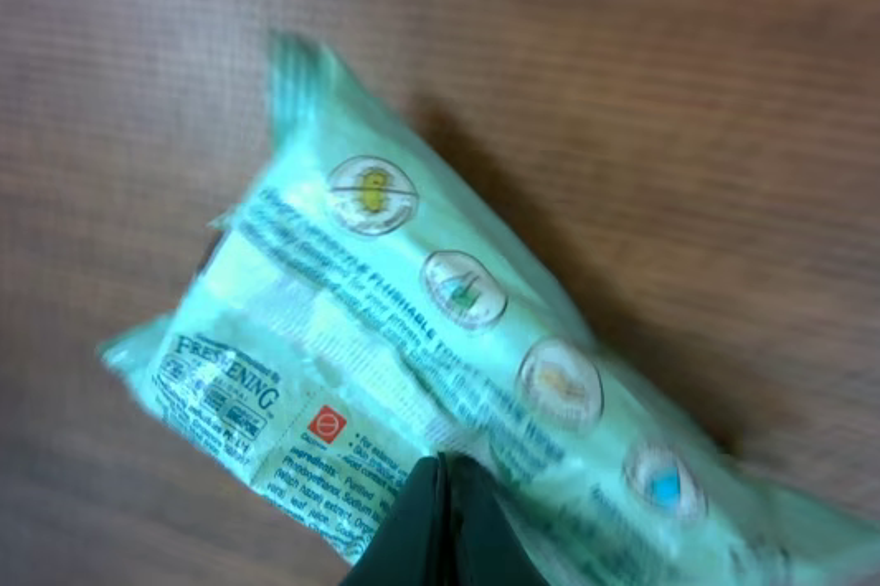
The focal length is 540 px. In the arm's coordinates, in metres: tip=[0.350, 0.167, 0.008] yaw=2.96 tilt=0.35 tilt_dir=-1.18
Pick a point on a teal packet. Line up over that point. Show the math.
Teal packet: at (373, 340)
Going straight down, the gripper lands at: (465, 436)
Offset right in the image ≈ -0.011 m
Offset up in the image ≈ 0.026 m
Image right, in the arm's axes = (cos(yaw), sin(yaw)) = (cos(2.96), sin(2.96)) = (-0.984, 0.181)
Image up, in the arm's axes = (-sin(yaw), cos(yaw)) = (-0.181, -0.984)
Move = offset right × image right + offset up × image up = -0.011 × (-0.984, 0.181) + 0.026 × (-0.181, -0.984) = (0.006, -0.028) m
Goal = tip + move = (0.350, 0.167) + (0.006, -0.028) = (0.356, 0.139) m
Length of the move = √(0.006² + (-0.028)²) = 0.029 m
Lined up already (within 0.02 m)? 0.029 ≥ 0.02, so no
